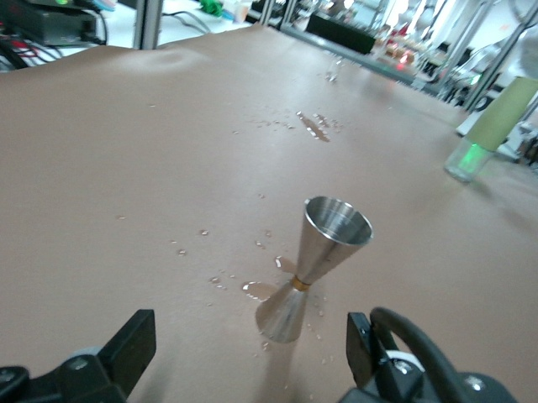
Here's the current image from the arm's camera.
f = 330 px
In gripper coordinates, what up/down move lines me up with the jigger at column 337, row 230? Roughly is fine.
0.04 metres up
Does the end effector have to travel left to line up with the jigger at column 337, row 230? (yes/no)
no
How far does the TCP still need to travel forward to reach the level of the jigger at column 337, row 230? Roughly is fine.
0.07 metres
